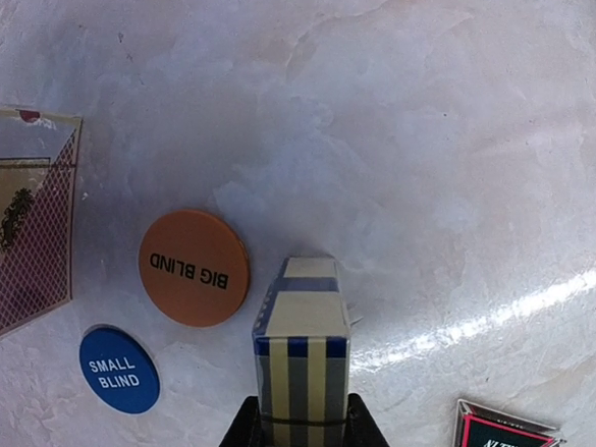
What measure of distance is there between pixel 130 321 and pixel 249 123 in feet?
0.34

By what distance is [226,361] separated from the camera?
0.475 feet

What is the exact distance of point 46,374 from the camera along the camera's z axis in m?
0.17

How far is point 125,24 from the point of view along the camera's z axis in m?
0.13

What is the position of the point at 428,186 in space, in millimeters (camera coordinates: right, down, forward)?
(47, -13, 123)

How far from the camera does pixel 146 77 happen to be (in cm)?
13.2

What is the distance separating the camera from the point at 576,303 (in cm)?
11.9

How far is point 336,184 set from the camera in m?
0.13

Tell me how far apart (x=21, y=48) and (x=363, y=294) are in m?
0.21

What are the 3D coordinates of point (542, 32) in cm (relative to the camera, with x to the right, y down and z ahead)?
(9.7, -7.7, 10.6)

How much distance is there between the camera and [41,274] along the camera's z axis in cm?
13.0

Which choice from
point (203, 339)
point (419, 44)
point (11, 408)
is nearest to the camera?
point (419, 44)

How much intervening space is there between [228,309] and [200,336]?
0.071ft

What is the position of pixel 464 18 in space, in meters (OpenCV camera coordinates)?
(0.063, -0.078, 0.111)

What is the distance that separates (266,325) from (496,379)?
11.6 centimetres

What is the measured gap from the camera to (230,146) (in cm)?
13.1

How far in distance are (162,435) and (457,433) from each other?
5.81 inches

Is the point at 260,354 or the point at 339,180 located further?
the point at 339,180

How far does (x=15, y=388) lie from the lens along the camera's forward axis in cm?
17.7

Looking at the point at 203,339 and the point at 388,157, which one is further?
the point at 203,339

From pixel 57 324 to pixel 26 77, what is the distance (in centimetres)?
13.3

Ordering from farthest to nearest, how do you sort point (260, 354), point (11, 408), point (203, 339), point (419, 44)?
point (11, 408) → point (203, 339) → point (419, 44) → point (260, 354)

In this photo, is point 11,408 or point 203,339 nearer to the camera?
point 203,339
